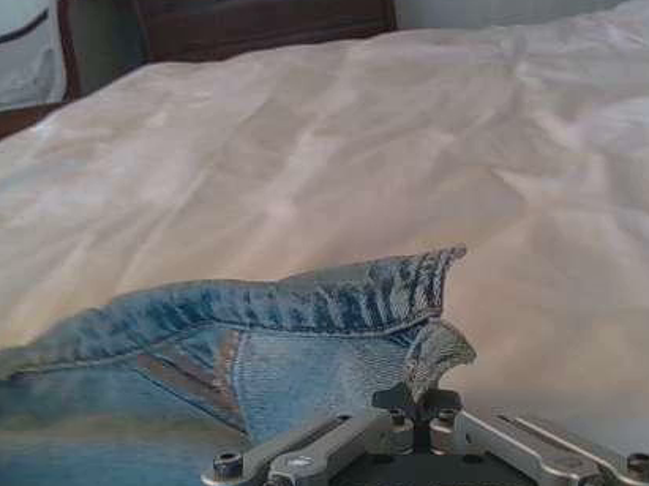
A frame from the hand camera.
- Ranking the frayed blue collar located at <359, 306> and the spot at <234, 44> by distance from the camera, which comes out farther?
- The spot at <234, 44>
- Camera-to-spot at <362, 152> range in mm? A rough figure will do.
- Roughly 631 millimetres
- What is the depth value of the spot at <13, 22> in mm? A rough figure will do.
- Roughly 3465 millimetres
